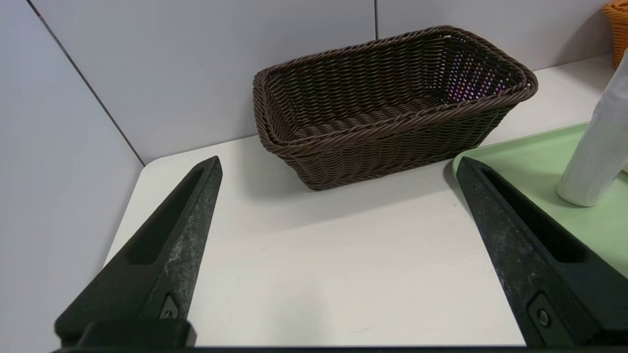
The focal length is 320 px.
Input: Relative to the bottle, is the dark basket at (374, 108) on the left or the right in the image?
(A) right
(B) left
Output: (B)
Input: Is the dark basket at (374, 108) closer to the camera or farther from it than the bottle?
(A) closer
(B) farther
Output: (B)
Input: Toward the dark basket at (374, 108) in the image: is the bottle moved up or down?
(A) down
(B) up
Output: (B)
